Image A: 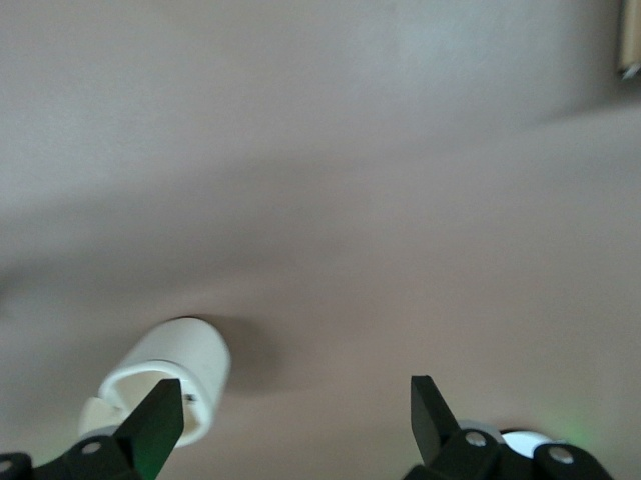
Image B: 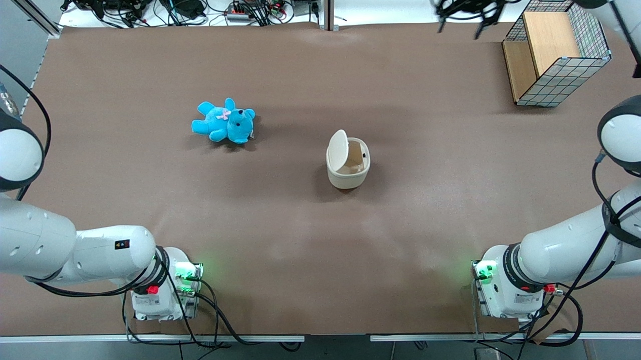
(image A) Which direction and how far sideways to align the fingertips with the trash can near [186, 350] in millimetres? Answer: 176 mm to the left.
